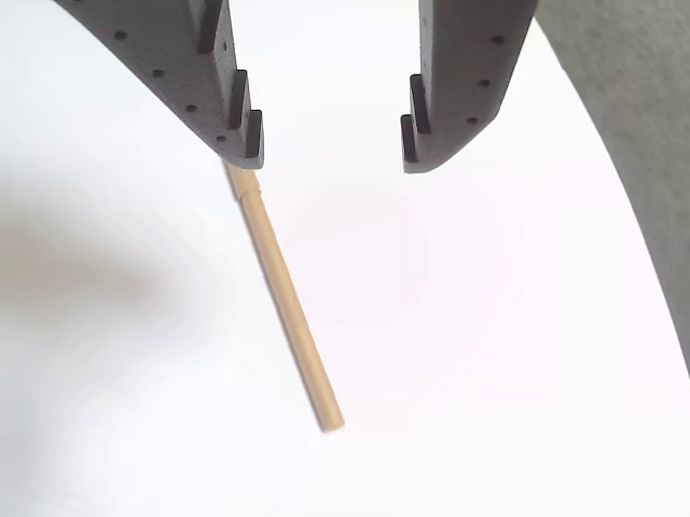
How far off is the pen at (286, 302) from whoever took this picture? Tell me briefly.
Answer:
Looks like 212mm.
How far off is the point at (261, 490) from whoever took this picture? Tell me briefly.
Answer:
Looks like 190mm.
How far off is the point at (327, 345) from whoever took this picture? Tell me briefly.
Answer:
Looks like 220mm.
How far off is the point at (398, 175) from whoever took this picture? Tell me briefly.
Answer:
Looks like 270mm.
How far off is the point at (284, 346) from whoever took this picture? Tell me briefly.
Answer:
Looks like 211mm.
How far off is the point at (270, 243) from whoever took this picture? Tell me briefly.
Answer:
Looks like 218mm.
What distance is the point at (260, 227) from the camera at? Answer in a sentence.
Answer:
The depth is 219mm.
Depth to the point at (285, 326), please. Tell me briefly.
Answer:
Looks like 214mm.
